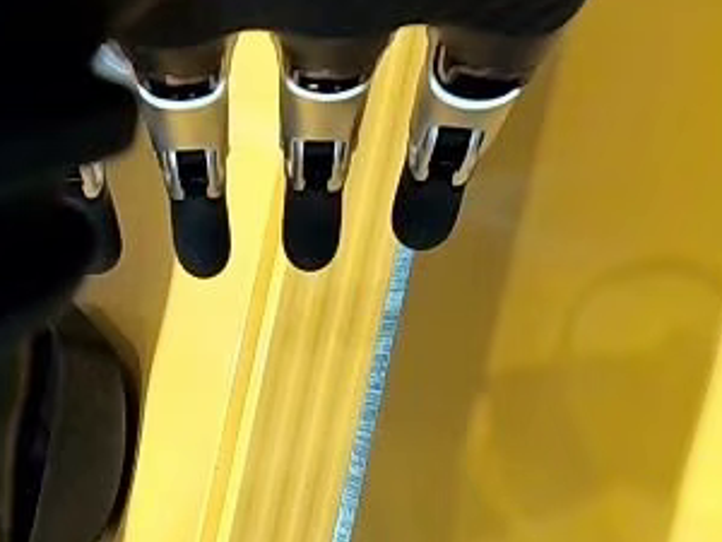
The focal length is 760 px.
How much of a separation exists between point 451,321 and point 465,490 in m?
0.156

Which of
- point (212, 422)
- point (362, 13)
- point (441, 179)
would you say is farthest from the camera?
point (212, 422)

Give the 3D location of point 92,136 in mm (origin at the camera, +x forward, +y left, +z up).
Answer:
(68, 24, 12)

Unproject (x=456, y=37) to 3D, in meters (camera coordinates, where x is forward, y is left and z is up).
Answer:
(0.106, -0.012, 0.029)

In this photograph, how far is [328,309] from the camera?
0.894 ft

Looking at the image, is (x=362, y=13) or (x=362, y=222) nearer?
(x=362, y=13)

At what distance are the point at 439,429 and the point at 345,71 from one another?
0.594 m

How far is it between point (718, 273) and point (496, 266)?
19.4 cm

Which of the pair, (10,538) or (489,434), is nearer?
(10,538)

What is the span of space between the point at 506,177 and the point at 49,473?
49.0cm

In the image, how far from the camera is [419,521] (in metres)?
0.689

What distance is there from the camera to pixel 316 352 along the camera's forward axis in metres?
0.271

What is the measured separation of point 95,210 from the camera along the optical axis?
0.543 ft

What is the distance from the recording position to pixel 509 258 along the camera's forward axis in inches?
26.87

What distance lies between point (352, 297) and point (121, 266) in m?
0.175

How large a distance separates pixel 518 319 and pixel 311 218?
19.24 inches

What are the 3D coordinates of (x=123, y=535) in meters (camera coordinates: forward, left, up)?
(0.349, 0.117, -0.129)

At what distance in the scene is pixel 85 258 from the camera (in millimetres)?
76

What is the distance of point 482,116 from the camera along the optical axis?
0.438ft

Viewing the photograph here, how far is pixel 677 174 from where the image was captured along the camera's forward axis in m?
0.578

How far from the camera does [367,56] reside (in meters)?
0.136

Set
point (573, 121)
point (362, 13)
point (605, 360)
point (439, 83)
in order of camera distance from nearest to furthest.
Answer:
point (362, 13), point (439, 83), point (605, 360), point (573, 121)

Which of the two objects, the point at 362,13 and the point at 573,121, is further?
the point at 573,121
